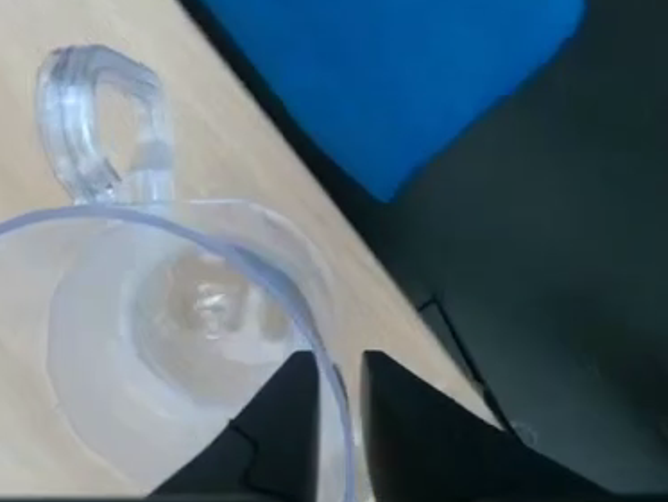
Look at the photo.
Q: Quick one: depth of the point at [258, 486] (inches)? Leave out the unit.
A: 2.3
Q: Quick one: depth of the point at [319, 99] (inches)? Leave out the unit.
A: 11.3
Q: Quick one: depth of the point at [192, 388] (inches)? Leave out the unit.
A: 6.4
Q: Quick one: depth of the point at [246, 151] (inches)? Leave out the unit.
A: 6.1
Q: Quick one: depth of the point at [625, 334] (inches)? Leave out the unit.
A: 12.0
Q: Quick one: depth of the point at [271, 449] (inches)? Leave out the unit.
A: 2.6
